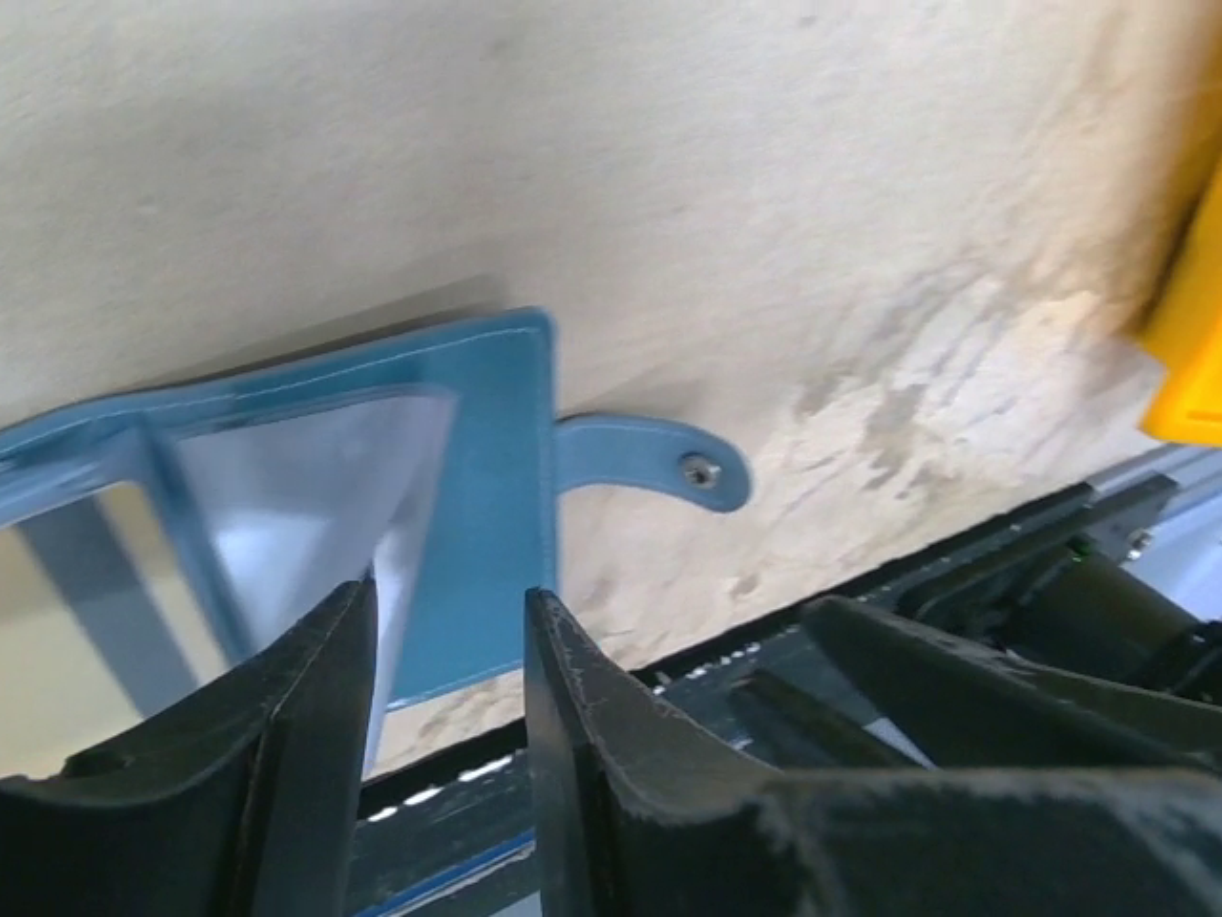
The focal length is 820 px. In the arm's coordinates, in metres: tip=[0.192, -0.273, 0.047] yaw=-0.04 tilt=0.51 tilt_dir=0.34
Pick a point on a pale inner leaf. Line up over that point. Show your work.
Pale inner leaf: pixel (300, 478)
Going straight down, the gripper lands at: (382, 500)
Gap right in the picture: about -0.015 m
Gap up in the picture: about 0.011 m
Picture right, in the arm's axes = (cos(yaw), sin(yaw)) = (cos(-0.04), sin(-0.04)) = (0.999, -0.040)
Picture up, in the arm's axes = (-sin(yaw), cos(yaw)) = (0.040, 0.999)
Move = gap right * picture right + gap up * picture up = -0.015 * (0.999, -0.040) + 0.011 * (0.040, 0.999) = (-0.015, 0.012) m
Goal = tip + move = (0.192, -0.273) + (-0.015, 0.012) = (0.177, -0.261) m
Length of the move = sqrt((-0.015)^2 + 0.012^2) = 0.019 m
Lined up before the move (within 0.02 m)? 0.019 < 0.02, so yes
